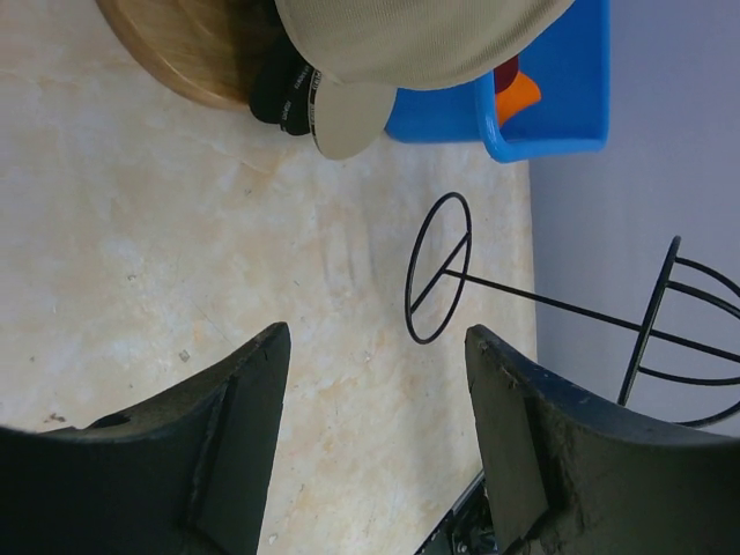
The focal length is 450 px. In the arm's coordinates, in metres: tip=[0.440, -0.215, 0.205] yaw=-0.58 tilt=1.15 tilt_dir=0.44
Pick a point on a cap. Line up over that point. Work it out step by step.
Cap: at (368, 46)
Where the gripper would land: (146, 315)
Gap right in the image ≈ 0.015 m
Gap up in the image ≈ 0.110 m
Image right, in the arm's axes = (cos(yaw), sin(yaw)) = (cos(-0.58), sin(-0.58)) = (0.836, -0.548)
Image up, in the arm's axes = (-sin(yaw), cos(yaw)) = (0.548, 0.836)
Move = gap right × image right + gap up × image up = 0.015 × (0.836, -0.548) + 0.110 × (0.548, 0.836) = (0.073, 0.084) m
New position = tip + move = (0.440, -0.215) + (0.073, 0.084) = (0.513, -0.131) m
Length of the move = √(0.073² + 0.084²) = 0.111 m
Lined up to begin with (within 0.02 m)? 0.111 ≥ 0.02, so no
